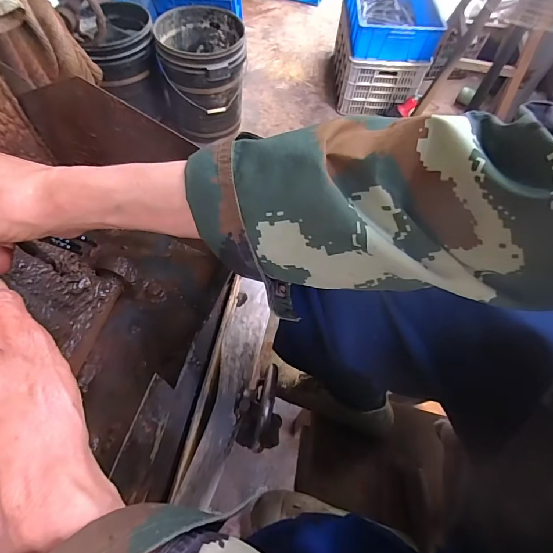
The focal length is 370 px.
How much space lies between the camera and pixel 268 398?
473mm

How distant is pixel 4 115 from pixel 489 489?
0.594 meters

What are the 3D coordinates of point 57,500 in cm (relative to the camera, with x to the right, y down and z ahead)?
(-9.2, 9.3, 15.2)

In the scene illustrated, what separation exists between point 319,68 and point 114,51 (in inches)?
46.16

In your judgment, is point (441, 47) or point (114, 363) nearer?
point (114, 363)

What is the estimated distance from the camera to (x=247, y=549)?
18.1 cm

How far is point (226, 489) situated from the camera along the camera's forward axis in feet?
3.417

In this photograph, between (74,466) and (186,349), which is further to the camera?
(186,349)

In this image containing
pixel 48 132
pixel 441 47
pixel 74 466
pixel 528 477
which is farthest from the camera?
pixel 441 47

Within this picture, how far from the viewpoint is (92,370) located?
463mm

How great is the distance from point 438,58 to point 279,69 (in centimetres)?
88.0

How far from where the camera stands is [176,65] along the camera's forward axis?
4.444 feet

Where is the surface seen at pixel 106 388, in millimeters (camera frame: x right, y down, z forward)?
(-215, 138, 455)

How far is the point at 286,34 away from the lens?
2271mm

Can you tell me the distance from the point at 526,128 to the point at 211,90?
151.0 centimetres

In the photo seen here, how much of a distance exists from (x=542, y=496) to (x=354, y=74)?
180.2 centimetres

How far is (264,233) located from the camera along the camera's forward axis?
0.222 meters

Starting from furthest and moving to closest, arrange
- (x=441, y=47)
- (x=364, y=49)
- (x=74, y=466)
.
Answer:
(x=441, y=47)
(x=364, y=49)
(x=74, y=466)

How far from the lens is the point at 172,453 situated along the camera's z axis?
0.353 m

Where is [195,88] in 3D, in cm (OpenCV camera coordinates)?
(-33.6, -77.5, 144.9)

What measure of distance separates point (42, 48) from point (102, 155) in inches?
7.60

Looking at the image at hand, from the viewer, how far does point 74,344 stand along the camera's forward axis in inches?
16.52
